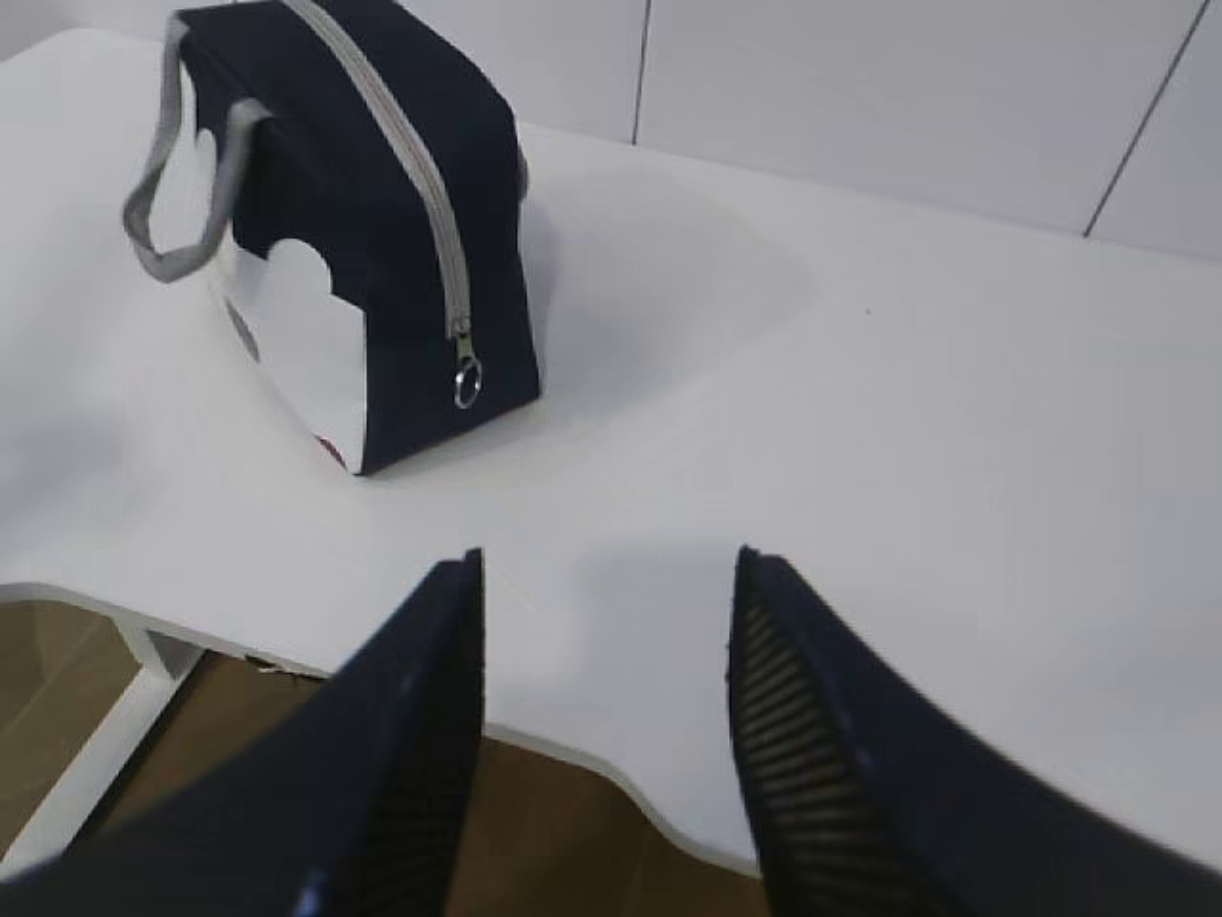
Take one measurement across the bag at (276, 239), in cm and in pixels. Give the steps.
Physical span ≈ 20.7 cm
Opposite edges: (136, 248), (517, 224)
Apparent span = √((517 − 136)² + (248 − 224)²) = 382 px
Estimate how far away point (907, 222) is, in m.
0.800
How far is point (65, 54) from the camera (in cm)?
93.1
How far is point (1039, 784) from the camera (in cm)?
7.3
